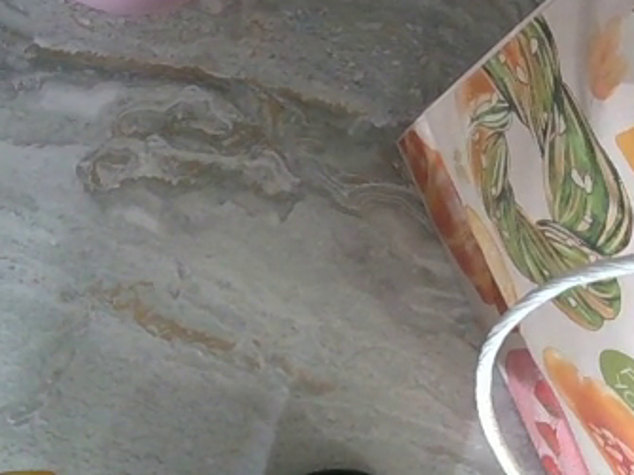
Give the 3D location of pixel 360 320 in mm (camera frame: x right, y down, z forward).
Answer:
(23, 43, 385)

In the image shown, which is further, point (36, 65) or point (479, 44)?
point (479, 44)

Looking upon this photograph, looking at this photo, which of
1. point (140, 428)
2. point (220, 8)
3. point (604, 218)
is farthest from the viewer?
point (220, 8)

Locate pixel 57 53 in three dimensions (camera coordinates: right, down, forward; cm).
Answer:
(-12.4, -8.9, 37.8)

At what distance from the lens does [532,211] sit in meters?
0.26

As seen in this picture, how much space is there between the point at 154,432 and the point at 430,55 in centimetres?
24.0

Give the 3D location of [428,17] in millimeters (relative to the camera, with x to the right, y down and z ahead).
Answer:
(62, -122, 406)

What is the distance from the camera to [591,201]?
206mm

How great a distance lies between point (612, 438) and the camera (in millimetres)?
277

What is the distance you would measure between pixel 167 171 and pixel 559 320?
20.6cm

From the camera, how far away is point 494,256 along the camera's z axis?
0.32 meters

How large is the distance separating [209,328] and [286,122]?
11.1 cm

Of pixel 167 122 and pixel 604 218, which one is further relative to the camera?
pixel 167 122

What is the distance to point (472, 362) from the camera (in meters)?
0.39

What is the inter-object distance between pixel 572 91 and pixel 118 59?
0.835 feet

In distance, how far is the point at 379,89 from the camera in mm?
398

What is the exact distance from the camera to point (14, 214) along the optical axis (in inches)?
14.51

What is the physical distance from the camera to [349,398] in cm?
38.0

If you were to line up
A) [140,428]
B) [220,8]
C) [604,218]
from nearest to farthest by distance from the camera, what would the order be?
1. [604,218]
2. [140,428]
3. [220,8]

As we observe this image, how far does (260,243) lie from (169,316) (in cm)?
5.6

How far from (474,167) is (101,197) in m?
0.18

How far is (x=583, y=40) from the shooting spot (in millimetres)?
183
